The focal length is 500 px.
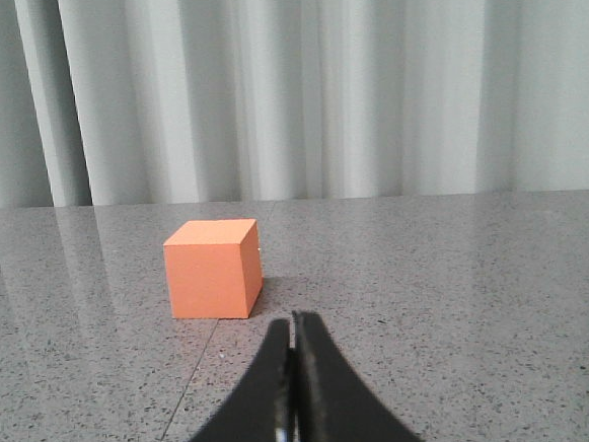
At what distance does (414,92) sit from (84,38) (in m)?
0.46

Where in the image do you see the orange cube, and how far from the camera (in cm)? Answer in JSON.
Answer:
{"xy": [214, 268], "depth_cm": 37.9}

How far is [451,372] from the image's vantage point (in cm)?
30.9

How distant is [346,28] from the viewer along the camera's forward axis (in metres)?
0.65

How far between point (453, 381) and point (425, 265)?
7.14 inches

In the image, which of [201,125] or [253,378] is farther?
[201,125]

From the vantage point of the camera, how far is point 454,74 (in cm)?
66.6

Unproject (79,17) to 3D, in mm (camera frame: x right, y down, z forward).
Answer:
(-290, -274, 671)

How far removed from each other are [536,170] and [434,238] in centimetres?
27.2

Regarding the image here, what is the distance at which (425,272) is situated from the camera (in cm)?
45.3

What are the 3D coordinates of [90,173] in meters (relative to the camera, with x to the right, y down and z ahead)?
(-0.304, -0.070, 0.744)

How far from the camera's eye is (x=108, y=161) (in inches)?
28.97

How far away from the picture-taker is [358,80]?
0.67m

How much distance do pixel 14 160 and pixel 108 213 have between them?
0.18 m

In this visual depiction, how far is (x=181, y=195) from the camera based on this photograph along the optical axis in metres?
0.74

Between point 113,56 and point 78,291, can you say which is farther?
point 113,56

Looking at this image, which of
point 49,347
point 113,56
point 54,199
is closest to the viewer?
point 49,347

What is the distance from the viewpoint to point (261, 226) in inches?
24.22
